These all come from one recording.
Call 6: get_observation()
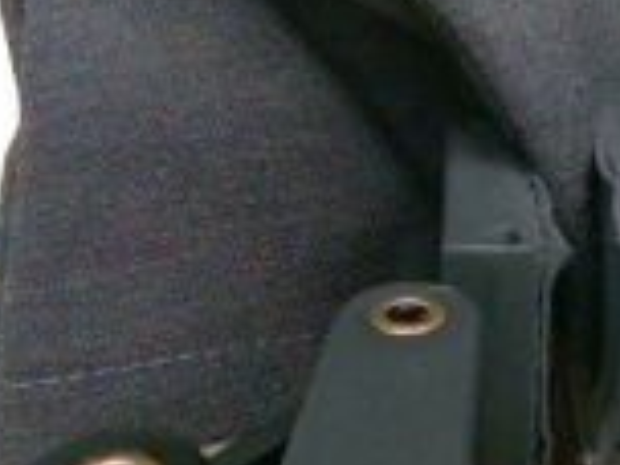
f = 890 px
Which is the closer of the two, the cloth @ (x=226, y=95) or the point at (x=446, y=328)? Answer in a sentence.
In this photo, of the cloth @ (x=226, y=95) and the point at (x=446, y=328), the one closer to the camera is the point at (x=446, y=328).

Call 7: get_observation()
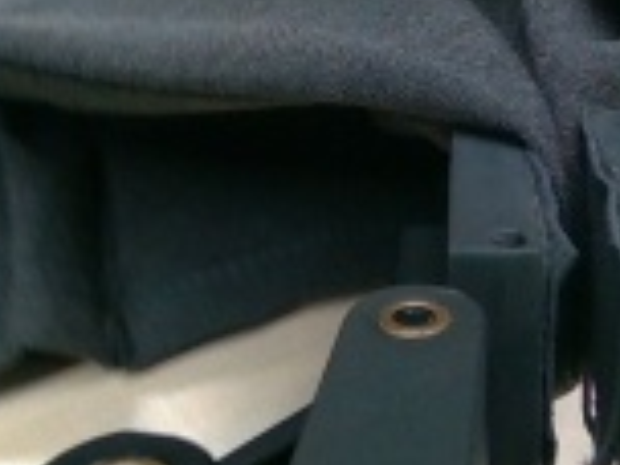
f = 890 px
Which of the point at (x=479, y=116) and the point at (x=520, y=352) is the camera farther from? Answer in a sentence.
Of the point at (x=479, y=116) and the point at (x=520, y=352), the one farther from the camera is the point at (x=479, y=116).

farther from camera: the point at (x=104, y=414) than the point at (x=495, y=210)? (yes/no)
yes

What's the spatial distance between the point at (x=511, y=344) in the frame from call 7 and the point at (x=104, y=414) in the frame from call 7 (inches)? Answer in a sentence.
As the crow flies, the point at (x=511, y=344) in the frame from call 7 to the point at (x=104, y=414) in the frame from call 7 is 3.2 inches.

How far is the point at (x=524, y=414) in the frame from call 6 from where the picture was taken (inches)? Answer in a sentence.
The point at (x=524, y=414) in the frame from call 6 has a depth from the camera of 3.3 inches.

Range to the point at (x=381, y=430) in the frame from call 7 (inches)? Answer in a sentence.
The depth at the point at (x=381, y=430) in the frame from call 7 is 2.5 inches.

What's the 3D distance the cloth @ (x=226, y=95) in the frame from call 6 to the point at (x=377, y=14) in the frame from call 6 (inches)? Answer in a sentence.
The distance of the cloth @ (x=226, y=95) in the frame from call 6 from the point at (x=377, y=14) in the frame from call 6 is about 0.9 inches.

